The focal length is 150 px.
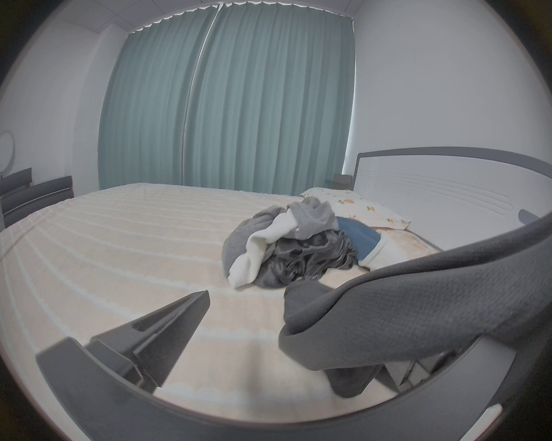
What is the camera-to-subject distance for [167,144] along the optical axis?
131.6 cm

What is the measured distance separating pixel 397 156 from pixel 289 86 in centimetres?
122.3

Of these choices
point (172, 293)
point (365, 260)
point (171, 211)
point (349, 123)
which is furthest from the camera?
point (349, 123)

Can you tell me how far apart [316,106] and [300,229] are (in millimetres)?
1604

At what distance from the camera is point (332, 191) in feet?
3.34

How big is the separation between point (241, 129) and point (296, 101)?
62.4 centimetres

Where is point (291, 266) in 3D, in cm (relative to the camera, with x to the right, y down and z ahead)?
(2.7, 7.8, 24.2)

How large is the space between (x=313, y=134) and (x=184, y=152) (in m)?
1.36

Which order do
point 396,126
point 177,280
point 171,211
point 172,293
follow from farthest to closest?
point 396,126, point 171,211, point 177,280, point 172,293

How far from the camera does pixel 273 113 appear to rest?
4.183 ft

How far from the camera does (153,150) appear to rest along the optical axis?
133.1 cm

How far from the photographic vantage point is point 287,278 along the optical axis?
0.783 ft

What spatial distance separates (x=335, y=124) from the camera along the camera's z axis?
1.33 m

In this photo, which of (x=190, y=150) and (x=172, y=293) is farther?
(x=190, y=150)

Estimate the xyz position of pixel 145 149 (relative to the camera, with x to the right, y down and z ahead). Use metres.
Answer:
(-1.541, -0.842, 1.318)

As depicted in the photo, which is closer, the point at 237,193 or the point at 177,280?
the point at 177,280

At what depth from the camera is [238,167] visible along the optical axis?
1452 millimetres

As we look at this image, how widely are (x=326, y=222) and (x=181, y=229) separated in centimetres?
39.5

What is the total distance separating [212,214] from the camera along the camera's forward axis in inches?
21.90

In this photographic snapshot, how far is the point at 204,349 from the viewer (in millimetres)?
128

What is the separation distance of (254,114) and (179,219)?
1.32 meters

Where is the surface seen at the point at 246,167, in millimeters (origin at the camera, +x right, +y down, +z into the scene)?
(-288, -537, 1453)

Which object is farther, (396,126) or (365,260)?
(396,126)
